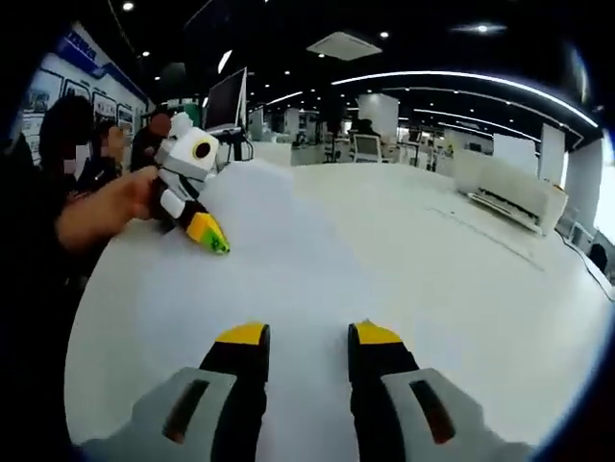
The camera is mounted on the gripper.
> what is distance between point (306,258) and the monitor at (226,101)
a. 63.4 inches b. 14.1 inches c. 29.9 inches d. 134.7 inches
c. 29.9 inches
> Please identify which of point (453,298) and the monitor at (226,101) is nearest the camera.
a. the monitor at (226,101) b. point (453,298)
b. point (453,298)
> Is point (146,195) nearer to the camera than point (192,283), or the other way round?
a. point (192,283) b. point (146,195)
a. point (192,283)
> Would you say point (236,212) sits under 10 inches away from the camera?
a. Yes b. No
a. Yes
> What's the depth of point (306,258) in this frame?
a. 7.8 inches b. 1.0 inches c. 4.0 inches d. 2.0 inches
a. 7.8 inches
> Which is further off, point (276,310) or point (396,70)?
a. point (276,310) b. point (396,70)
b. point (396,70)
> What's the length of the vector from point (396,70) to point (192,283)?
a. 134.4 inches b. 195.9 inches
b. 195.9 inches
